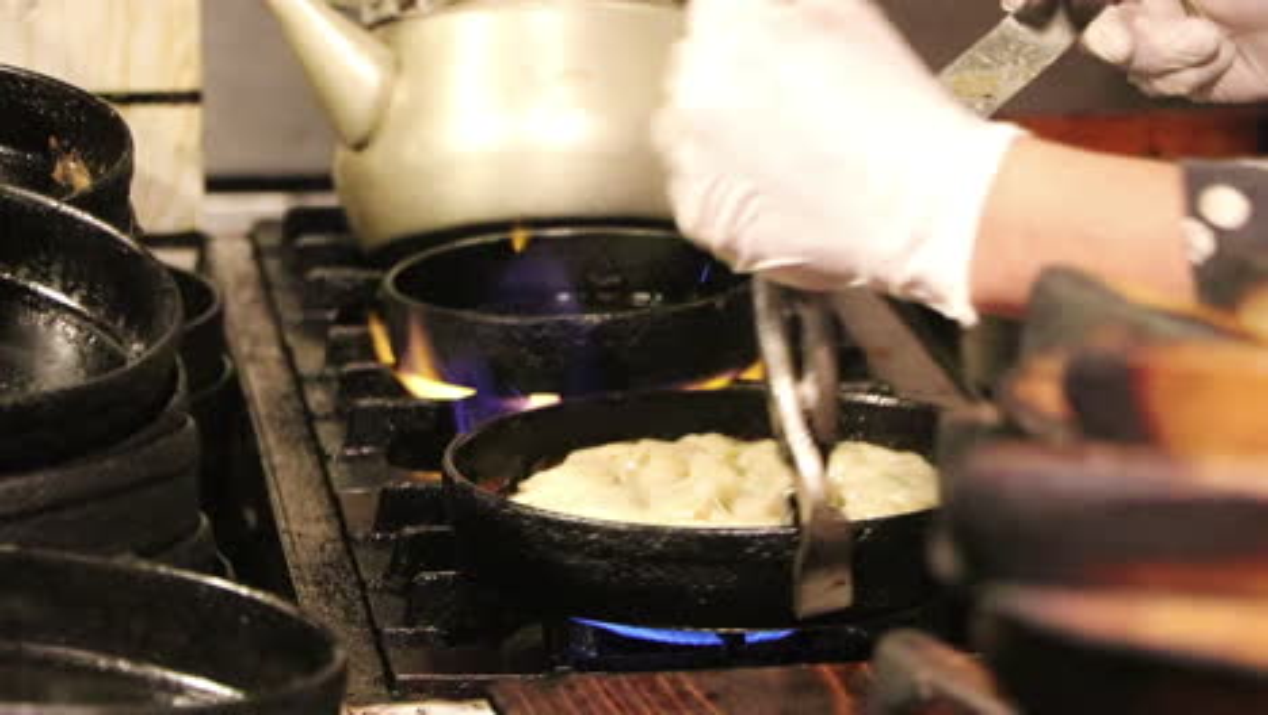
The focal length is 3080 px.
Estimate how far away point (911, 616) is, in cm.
134.2
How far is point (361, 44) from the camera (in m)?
1.76
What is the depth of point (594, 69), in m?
1.76
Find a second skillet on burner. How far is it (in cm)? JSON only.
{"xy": [567, 312], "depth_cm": 172.7}
